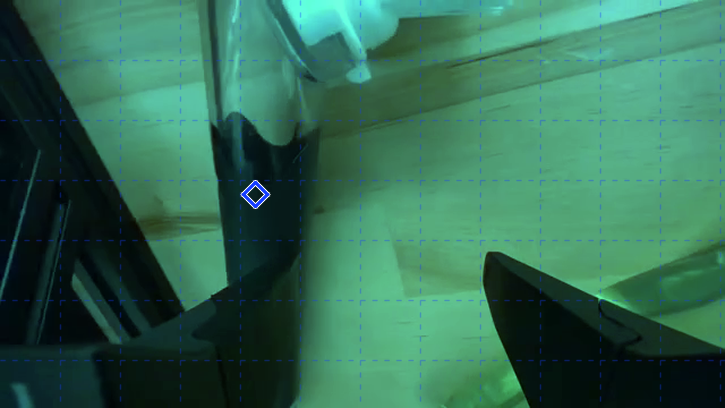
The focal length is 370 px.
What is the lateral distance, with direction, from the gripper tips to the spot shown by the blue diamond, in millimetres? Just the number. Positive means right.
-42
